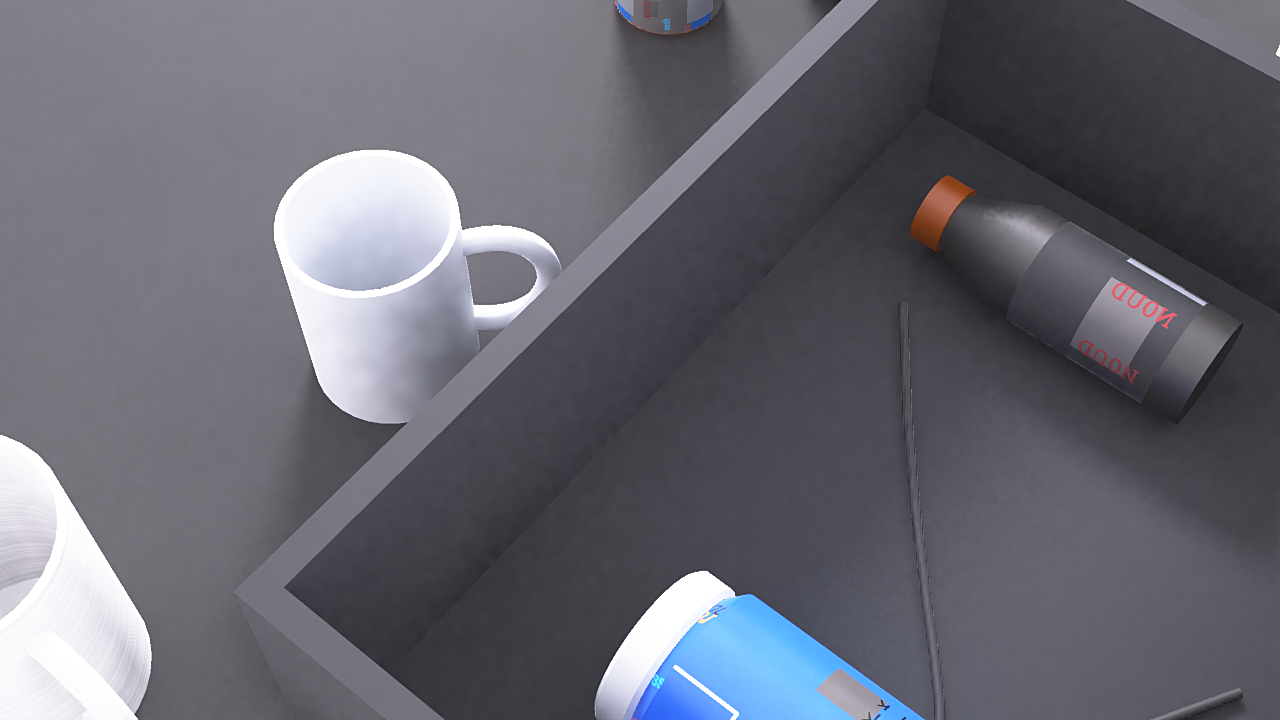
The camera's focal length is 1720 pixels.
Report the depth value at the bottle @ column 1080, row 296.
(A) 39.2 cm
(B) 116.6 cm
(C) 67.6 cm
(C)
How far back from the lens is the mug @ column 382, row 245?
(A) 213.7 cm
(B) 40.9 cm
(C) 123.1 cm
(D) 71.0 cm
(D)
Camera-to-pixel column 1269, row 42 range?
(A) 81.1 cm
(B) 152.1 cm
(A)
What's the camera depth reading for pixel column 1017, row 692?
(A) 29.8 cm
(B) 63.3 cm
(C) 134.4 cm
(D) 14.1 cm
(B)
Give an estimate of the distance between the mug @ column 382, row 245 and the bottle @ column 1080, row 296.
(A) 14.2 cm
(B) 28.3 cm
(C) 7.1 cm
(B)
